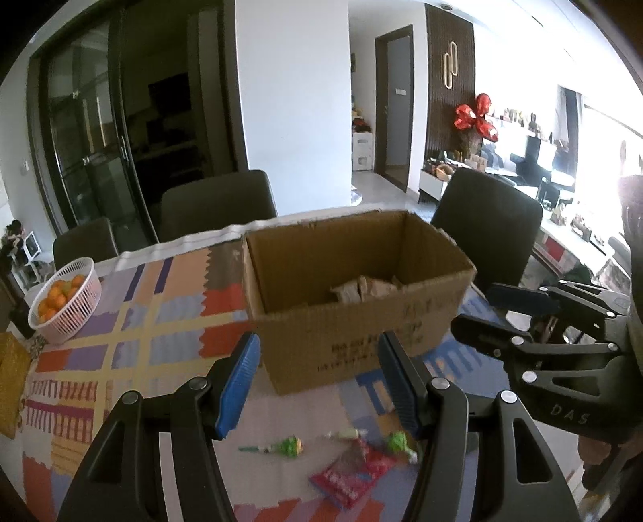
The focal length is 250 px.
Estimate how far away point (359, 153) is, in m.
3.31
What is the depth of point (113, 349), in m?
0.32
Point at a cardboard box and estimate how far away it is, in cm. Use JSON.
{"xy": [316, 339], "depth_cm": 21.3}
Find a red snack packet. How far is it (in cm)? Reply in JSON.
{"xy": [360, 466], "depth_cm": 19.4}
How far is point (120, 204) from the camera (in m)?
1.21
